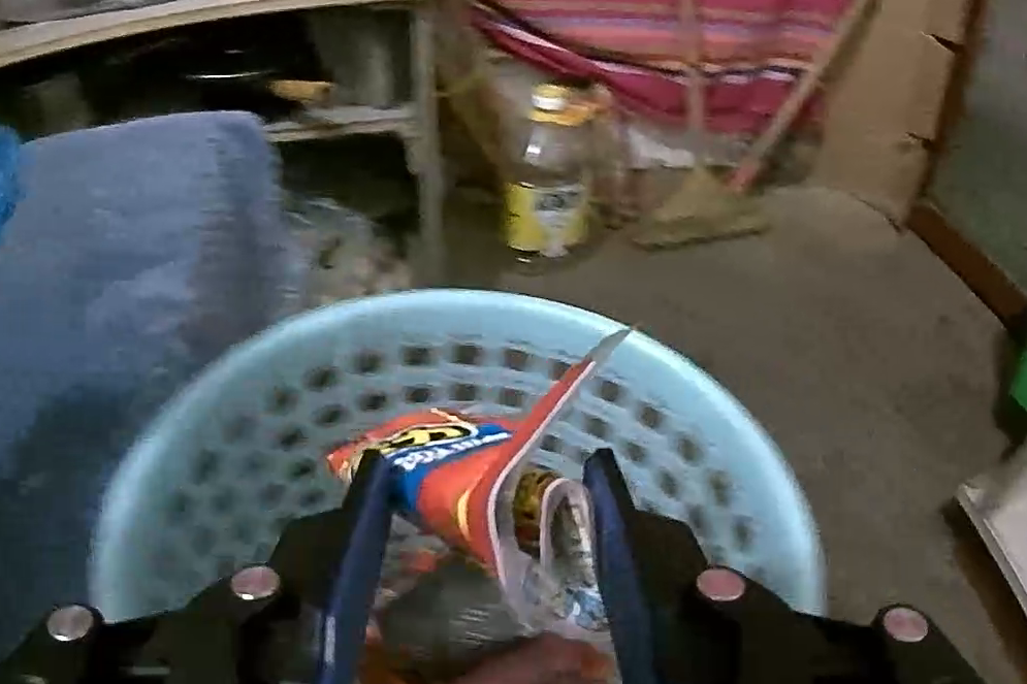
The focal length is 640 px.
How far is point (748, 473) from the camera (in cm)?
22.4
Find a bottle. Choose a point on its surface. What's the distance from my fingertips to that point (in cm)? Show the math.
Where the fingertips would meet: pixel (490, 473), depth ≈ 12.9 cm
Bottle: pixel (547, 195), depth ≈ 105.8 cm
Forward = object depth - fingertip depth = 105.8 - 12.9 = 92.9 cm
Right of the fingertips ≈ 10.4 cm
Down from the fingertips ≈ -20.9 cm
Straight-line distance = √(forward² + right² + down²) = √(92.9² + 10.4² + (-20.9)²) = 95.8 cm
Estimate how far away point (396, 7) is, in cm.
71.5
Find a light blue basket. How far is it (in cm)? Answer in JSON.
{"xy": [226, 465], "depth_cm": 24.6}
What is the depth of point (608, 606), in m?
0.09
